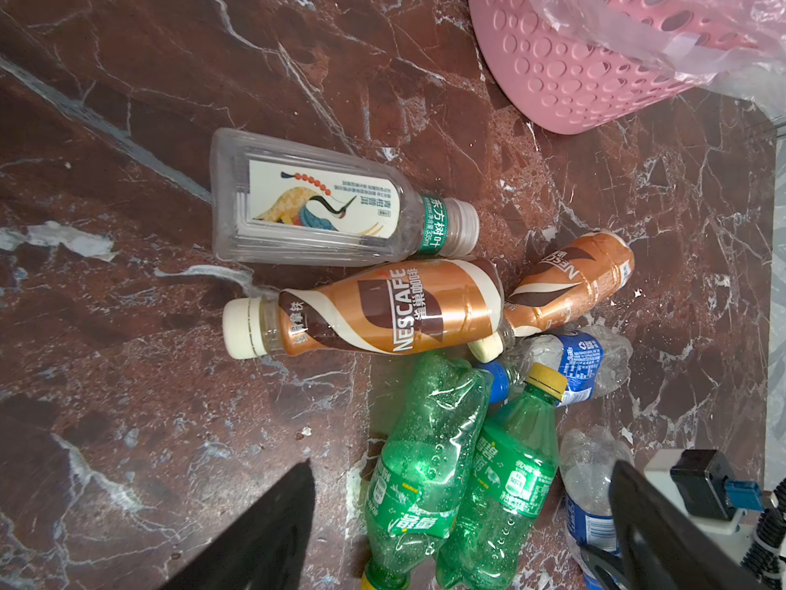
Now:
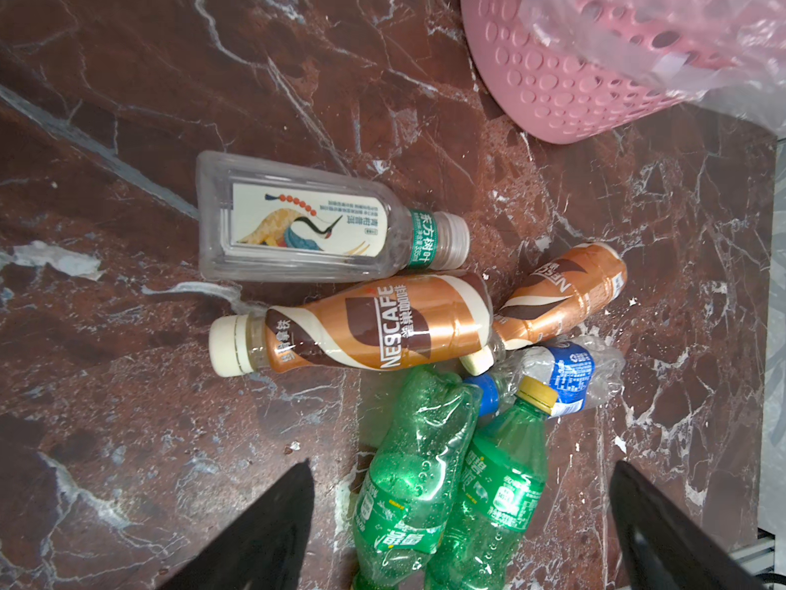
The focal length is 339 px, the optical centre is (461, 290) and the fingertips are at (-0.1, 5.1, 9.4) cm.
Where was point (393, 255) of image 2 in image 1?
[405, 239]
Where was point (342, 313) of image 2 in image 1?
[355, 295]
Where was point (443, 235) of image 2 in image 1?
[453, 220]
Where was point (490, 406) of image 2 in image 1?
[499, 394]
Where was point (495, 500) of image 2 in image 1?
[507, 484]
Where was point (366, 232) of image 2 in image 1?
[380, 213]
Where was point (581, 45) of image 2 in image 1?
[592, 28]
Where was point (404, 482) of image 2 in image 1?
[416, 465]
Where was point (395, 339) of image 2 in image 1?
[408, 321]
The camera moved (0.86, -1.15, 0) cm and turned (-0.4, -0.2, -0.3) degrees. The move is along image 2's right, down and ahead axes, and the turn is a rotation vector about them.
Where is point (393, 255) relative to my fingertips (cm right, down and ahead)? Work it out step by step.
Same point in image 1: (405, 239)
Lens distortion: small
Without the rotation = (405, 239) rotated by (0.4, 0.2, 0.3) degrees = (406, 236)
Shift in y = 236 - 255 = -19 px
Pixels from centre = 236 - 290 = -54 px
Depth = (focal length × move down - pixels from centre × move ahead) / shift = (339 × (-1.15) - (-54) × 0) / (-19) = (-389.85 - 0) / (-19) = -389.85 / (-19) = 20.5 cm
Right of the camera = (x - centre x) × depth / focal length = (393 - 461) × 20.5 / 339 = -4.1 cm
Down from the camera = (y - centre y) × depth / focal length = (255 - 290) × 20.5 / 339 = -2.1 cm
Offset = (right, down, depth) - fingertips = (-4.1, -2.1, 20.5) - (-0.1, 5.1, 9.4) = (-4.0, -7.2, 11.1) cm
Between the fingers? no
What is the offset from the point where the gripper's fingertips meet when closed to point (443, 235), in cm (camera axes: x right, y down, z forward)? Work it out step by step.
Same point in image 1: (453, 220)
Lens distortion: small, but non-square pixels can throw off triangulation
Depth ≈ 24.0 cm
Right of the camera ≈ -1.3 cm
Down from the camera ≈ -3.7 cm
Offset = (right, down, depth) - fingertips = (-1.3, -3.7, 24.0) - (-0.1, 5.1, 9.4) = (-1.2, -8.8, 14.6) cm
Between the fingers? no
